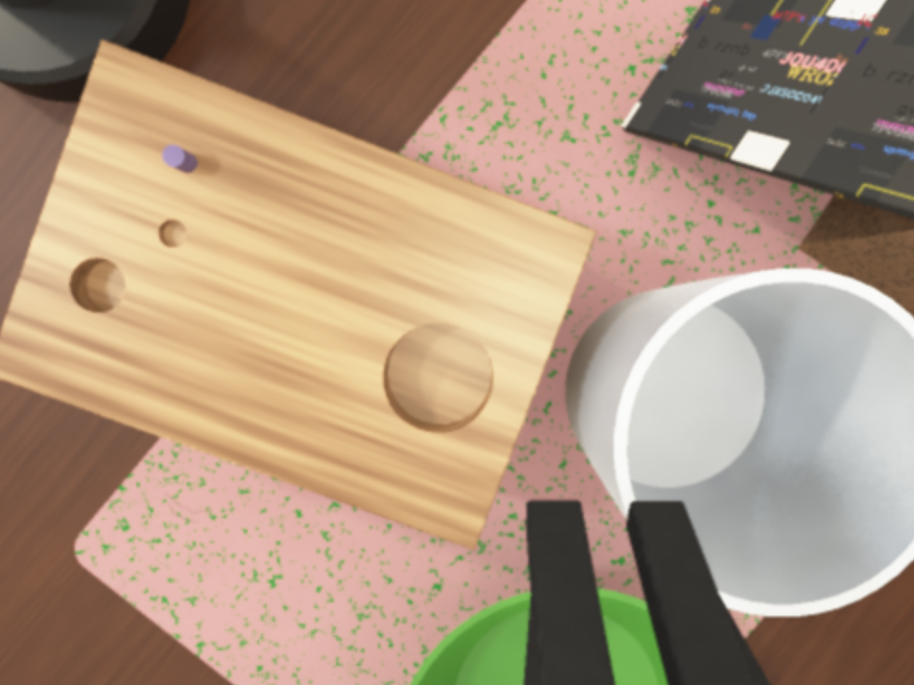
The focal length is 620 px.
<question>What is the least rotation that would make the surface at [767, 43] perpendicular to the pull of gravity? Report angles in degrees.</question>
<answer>42</answer>
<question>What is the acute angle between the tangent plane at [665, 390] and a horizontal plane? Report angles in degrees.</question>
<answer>0</answer>
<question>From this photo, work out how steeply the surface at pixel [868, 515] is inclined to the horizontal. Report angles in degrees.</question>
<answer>89</answer>
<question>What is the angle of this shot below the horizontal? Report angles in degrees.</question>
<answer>86</answer>
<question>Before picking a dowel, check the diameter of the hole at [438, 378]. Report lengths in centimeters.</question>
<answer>3</answer>
